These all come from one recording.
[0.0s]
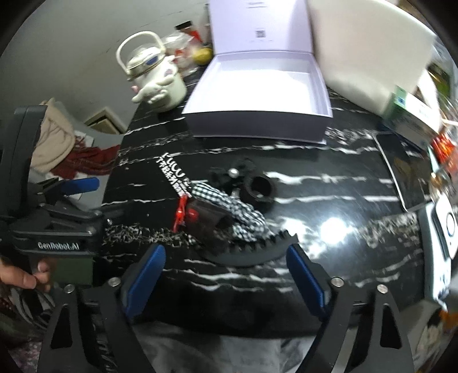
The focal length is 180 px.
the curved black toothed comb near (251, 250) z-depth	0.198 m
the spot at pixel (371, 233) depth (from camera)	0.173 m
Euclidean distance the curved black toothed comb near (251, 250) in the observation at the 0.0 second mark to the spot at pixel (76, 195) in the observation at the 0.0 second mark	0.837 m
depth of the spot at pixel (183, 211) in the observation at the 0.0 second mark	0.219 m
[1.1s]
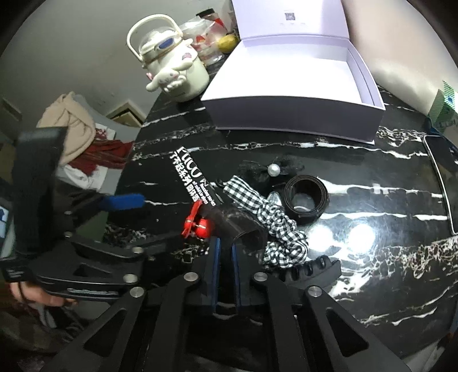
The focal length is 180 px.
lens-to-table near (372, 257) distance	0.119 m
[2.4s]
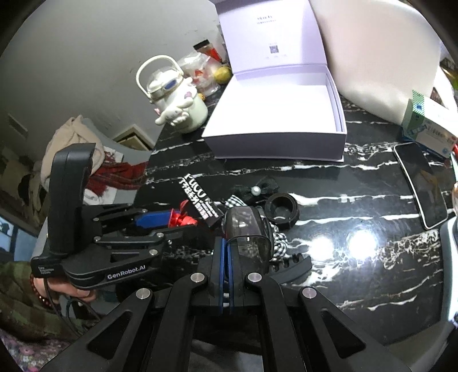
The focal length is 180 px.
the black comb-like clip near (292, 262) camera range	0.181 m
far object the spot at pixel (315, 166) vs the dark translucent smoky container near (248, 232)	The spot at pixel (315, 166)
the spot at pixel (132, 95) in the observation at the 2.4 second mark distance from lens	0.677 m
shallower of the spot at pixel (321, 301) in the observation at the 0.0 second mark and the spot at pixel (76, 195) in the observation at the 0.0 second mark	The spot at pixel (321, 301) in the observation at the 0.0 second mark
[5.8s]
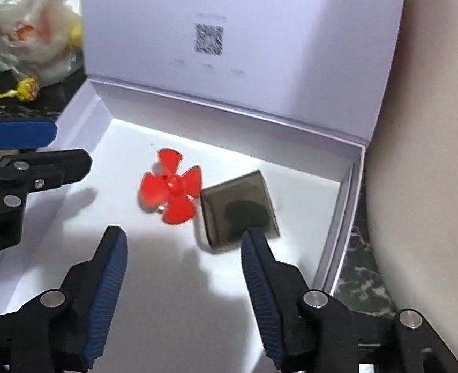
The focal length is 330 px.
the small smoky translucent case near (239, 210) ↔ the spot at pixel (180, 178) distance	0.053 m
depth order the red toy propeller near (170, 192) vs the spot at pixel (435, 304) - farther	The red toy propeller near (170, 192)
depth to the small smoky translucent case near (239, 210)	0.209 m
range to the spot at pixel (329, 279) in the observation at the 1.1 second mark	0.118 m
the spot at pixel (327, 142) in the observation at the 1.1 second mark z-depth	0.181 m
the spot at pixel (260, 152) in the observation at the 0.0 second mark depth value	0.258 m
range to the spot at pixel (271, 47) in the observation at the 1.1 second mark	0.259 m
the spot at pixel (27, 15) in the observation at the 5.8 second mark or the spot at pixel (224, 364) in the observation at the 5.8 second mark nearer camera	The spot at pixel (224, 364) in the observation at the 5.8 second mark
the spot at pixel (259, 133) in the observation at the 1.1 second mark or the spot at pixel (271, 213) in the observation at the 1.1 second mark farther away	The spot at pixel (259, 133) in the observation at the 1.1 second mark
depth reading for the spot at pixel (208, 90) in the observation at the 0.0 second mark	0.312 m
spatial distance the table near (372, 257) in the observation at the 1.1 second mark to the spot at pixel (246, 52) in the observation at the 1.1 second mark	0.408 m
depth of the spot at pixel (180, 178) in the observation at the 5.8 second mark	0.236 m
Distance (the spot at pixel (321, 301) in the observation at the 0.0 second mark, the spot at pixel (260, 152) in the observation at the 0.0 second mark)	0.228 m
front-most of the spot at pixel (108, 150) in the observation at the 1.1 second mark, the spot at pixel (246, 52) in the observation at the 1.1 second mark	The spot at pixel (246, 52) in the observation at the 1.1 second mark
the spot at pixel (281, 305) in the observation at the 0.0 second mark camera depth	0.175 m
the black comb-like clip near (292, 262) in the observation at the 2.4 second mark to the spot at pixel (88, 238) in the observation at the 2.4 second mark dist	0.211 m
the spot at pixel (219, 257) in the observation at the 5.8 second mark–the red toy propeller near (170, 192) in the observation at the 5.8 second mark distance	0.058 m
